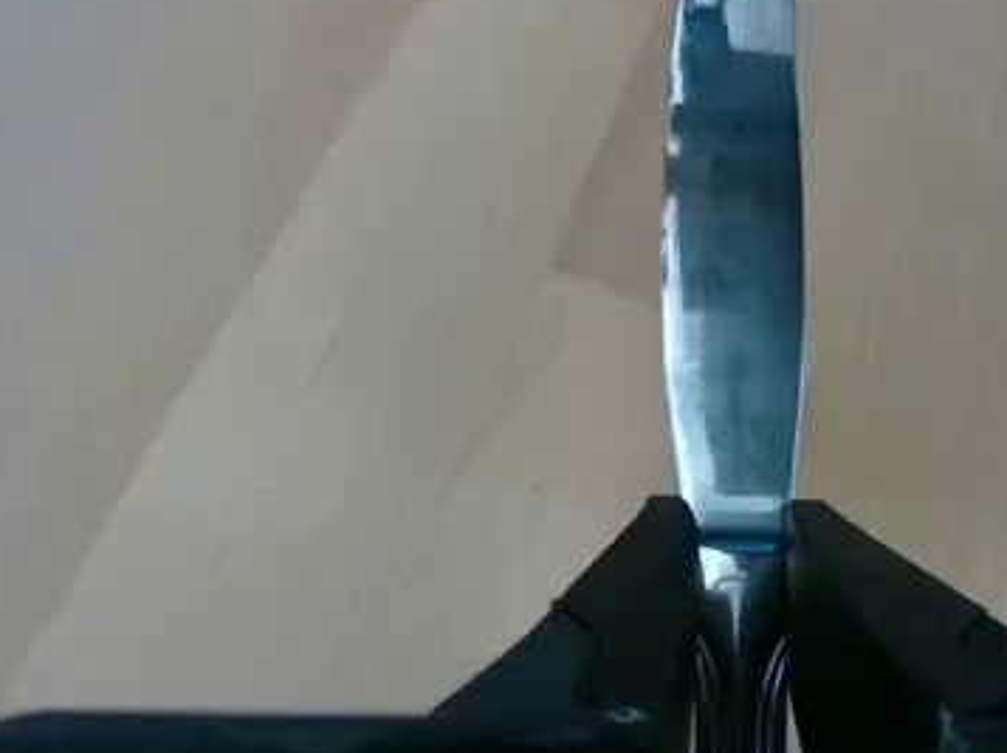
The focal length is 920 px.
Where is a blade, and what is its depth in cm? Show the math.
Pixel: (737, 145)
Edge pixels: (667, 207), (799, 207)
Apparent size = 799 − 667 = 132 px
Actual size ≈ 1.6 cm
Depth = focal length × actual size / apparent size = 920 × 1.6 / 132 = 11.2 cm
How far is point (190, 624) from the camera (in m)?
0.136
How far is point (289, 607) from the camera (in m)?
0.139
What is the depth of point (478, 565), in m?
0.146
